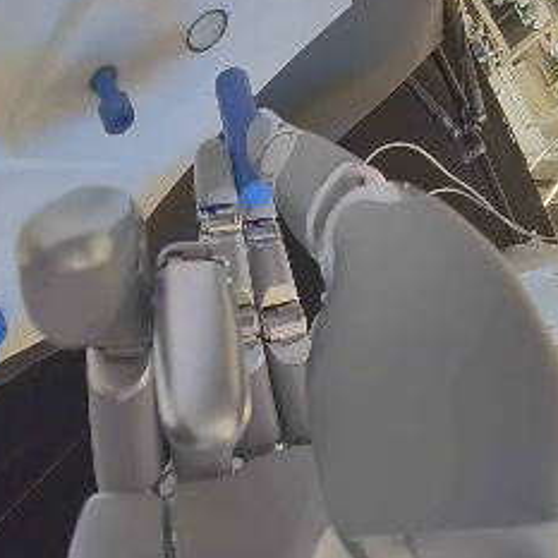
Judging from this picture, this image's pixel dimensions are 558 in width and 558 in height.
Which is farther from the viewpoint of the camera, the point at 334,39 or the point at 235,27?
the point at 334,39

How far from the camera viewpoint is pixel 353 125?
611 millimetres

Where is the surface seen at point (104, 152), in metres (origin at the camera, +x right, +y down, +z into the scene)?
(-0.097, -0.053, 0.159)

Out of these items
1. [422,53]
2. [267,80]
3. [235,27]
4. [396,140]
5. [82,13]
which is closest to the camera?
[82,13]

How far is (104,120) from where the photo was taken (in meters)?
0.114

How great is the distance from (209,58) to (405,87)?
0.572 metres

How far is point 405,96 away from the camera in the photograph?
1.937 ft

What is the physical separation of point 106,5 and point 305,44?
0.166m

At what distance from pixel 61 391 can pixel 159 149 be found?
30.81 inches

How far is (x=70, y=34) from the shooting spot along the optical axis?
90 mm

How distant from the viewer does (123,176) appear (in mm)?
194

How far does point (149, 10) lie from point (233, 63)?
78mm

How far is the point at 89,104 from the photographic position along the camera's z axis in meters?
0.124

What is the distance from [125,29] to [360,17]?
0.210m

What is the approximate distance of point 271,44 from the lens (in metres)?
0.190

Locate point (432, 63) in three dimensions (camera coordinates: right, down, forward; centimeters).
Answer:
(34.1, -39.8, 61.5)

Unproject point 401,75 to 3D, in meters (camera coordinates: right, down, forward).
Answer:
(0.212, -0.293, 0.502)

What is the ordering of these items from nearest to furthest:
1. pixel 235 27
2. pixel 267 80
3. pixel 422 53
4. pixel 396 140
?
pixel 235 27 → pixel 267 80 → pixel 422 53 → pixel 396 140

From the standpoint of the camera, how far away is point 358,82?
0.392 metres

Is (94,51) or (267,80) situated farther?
(267,80)

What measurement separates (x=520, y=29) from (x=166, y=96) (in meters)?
3.874

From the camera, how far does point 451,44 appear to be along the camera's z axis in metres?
0.520

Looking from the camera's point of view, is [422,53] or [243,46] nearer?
[243,46]
